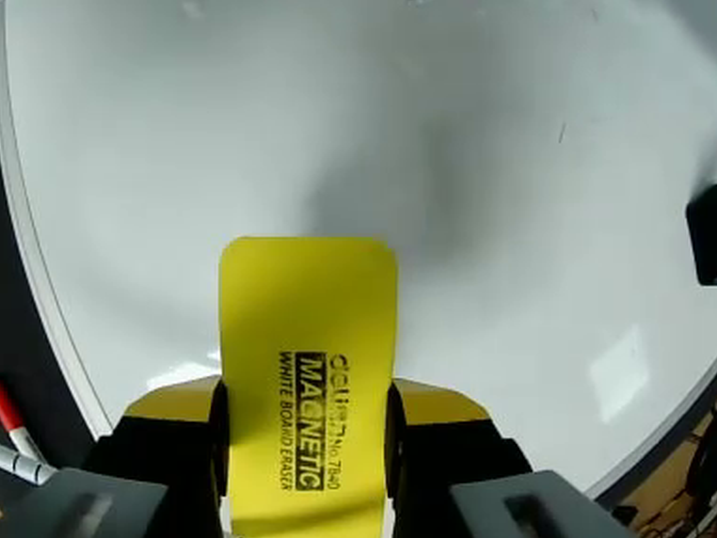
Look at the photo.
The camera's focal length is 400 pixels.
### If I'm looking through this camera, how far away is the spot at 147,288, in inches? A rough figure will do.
8in

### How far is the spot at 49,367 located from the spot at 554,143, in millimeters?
351mm

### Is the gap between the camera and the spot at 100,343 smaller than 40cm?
yes

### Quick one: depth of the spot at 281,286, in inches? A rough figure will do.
4in

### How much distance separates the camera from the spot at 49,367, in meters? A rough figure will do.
0.19m

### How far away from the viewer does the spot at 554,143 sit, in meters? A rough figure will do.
0.22m

